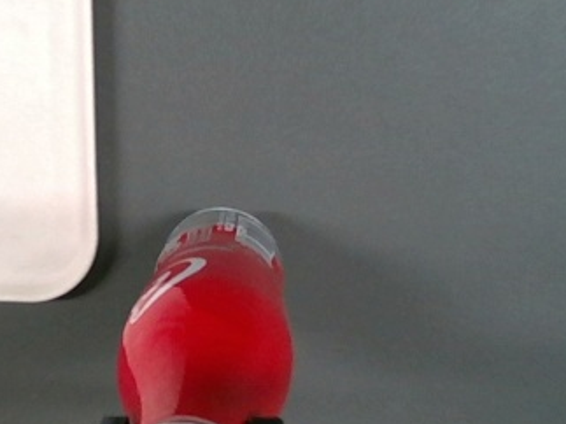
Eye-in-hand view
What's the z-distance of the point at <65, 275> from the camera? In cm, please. 33.0 cm
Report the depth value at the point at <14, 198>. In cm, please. 32.4 cm
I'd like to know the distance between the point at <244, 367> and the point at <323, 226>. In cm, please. 17.4 cm
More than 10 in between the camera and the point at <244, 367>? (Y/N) N
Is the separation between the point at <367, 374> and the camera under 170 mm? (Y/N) N
